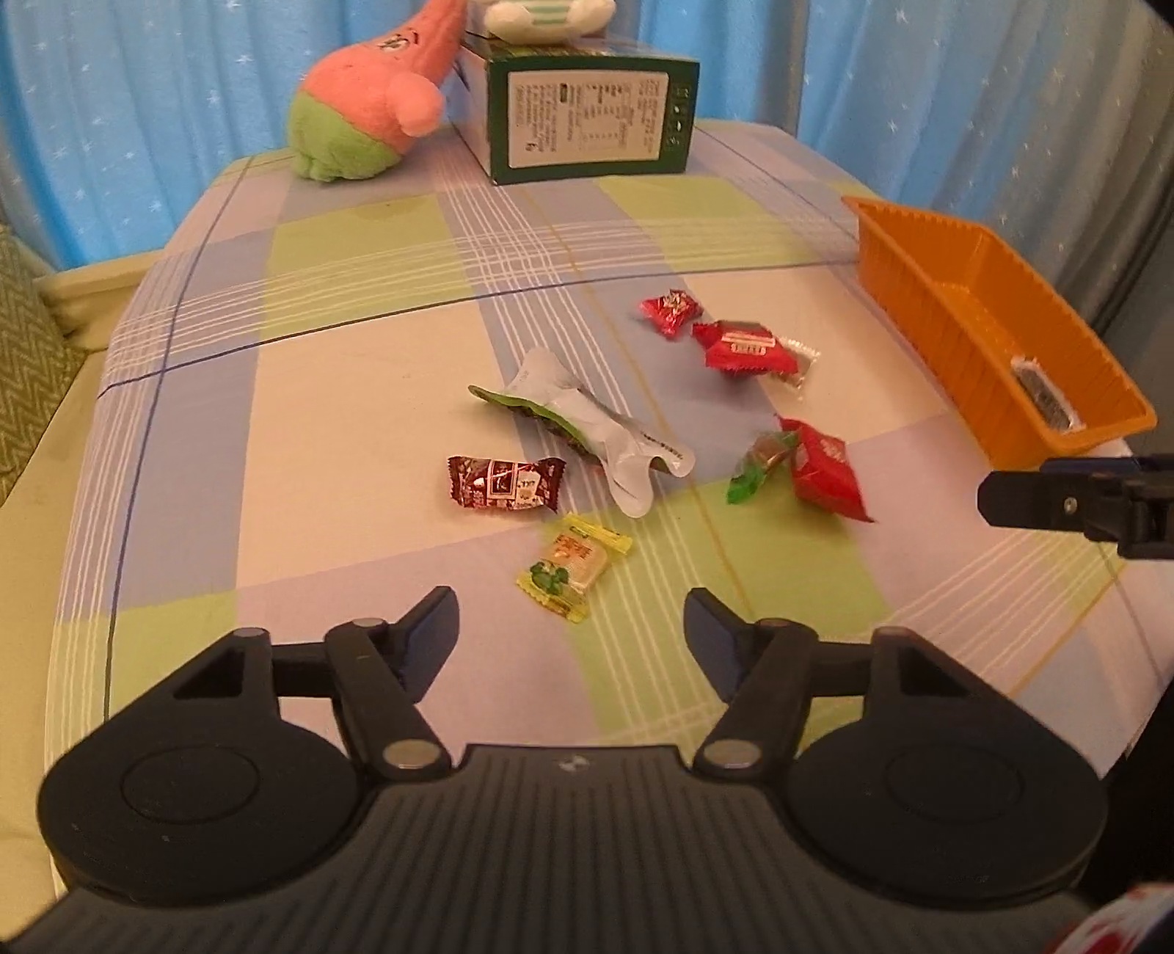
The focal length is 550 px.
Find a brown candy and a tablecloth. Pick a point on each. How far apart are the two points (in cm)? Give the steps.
Brown candy: pixel (505, 483), depth ≈ 23.7 cm
Tablecloth: pixel (353, 382), depth ≈ 28.9 cm
Difference across the image ≈ 10.9 cm
Depth difference = 28.9 - 23.7 = 5.2 cm
Total distance = √(difference across the image² + depth difference²) = √(10.9² + 5.2²) = 12.1 cm
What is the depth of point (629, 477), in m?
0.234
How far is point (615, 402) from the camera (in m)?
0.292
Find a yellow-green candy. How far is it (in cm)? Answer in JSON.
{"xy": [574, 563], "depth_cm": 22.0}
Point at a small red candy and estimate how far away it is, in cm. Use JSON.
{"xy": [668, 312], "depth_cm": 32.6}
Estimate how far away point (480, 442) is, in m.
0.269
